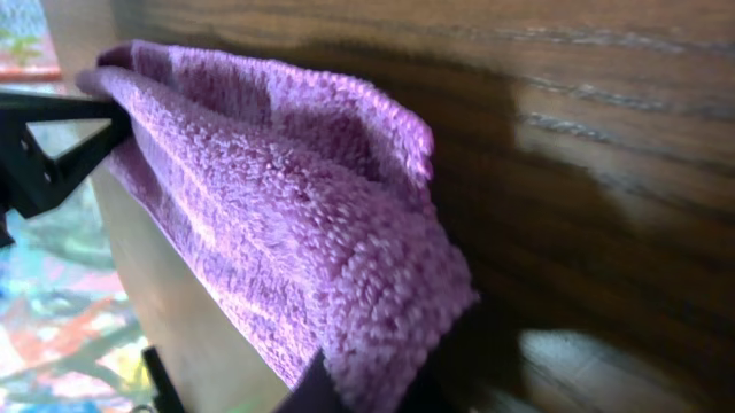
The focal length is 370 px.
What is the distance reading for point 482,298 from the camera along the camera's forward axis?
7.1 cm

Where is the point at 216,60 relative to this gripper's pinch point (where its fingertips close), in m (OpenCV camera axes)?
(-0.050, -0.084, 0.032)

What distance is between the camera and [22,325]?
1.05 m

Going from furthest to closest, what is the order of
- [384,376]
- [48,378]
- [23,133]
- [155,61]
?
[48,378] > [23,133] > [155,61] > [384,376]

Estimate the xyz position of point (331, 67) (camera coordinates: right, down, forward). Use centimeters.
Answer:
(-0.8, -3.3, 8.8)

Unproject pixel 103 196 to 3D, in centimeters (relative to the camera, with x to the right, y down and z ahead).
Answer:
(-44.5, -1.4, 63.2)

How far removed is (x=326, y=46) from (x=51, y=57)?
1052mm

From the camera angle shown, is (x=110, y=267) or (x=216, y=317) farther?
(x=110, y=267)

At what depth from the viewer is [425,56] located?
66mm

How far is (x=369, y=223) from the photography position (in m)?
0.07

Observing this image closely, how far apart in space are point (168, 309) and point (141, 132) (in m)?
0.25

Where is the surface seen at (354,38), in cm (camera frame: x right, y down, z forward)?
(-0.2, -3.5, 7.9)

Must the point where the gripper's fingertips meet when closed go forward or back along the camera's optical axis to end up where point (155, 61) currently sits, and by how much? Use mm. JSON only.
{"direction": "forward", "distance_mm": 76}

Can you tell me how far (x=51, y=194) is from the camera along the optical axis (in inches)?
8.65

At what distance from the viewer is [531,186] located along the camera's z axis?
58mm

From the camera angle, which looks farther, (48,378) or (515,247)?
(48,378)

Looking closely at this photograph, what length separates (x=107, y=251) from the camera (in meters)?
1.10

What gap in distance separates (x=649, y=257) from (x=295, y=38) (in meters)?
0.09

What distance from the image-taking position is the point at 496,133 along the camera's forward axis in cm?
6.0

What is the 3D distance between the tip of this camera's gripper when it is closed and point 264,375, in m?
0.13

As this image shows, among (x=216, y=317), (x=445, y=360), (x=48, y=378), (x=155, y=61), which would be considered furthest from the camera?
(x=48, y=378)

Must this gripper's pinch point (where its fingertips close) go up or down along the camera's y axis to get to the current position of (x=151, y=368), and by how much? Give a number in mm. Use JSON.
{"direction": "down", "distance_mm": 233}

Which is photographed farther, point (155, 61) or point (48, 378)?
point (48, 378)

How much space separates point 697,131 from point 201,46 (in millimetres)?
156

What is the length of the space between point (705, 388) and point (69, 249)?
1.33 meters

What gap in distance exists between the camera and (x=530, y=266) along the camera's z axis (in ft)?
0.20

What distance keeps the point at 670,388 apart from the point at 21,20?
1.14 meters
